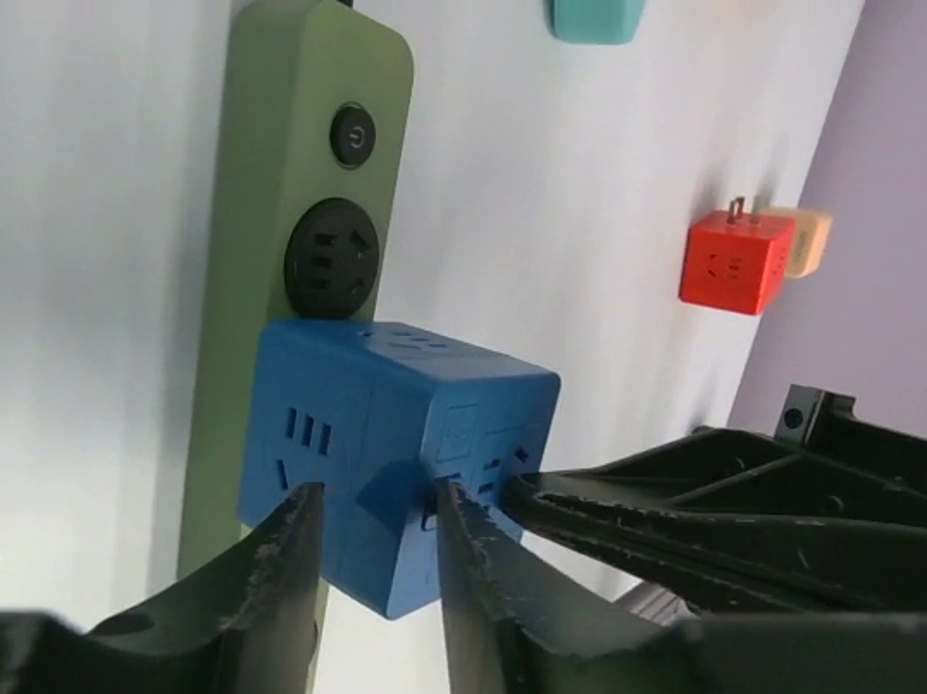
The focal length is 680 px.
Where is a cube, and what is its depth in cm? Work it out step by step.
Pixel: (734, 259)
Endpoints: (687, 250), (785, 269)
Size in pixels = √((785 − 687)² + (269 − 250)²) = 100 px
Physical size ≈ 7.6 cm
Distance = focal length × physical size / size in pixels = 680 × 7.6 / 100 = 51.7 cm
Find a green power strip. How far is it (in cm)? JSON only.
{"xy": [317, 81], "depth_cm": 17.0}
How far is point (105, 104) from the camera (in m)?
0.16
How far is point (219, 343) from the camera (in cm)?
19.1
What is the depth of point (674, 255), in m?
0.48
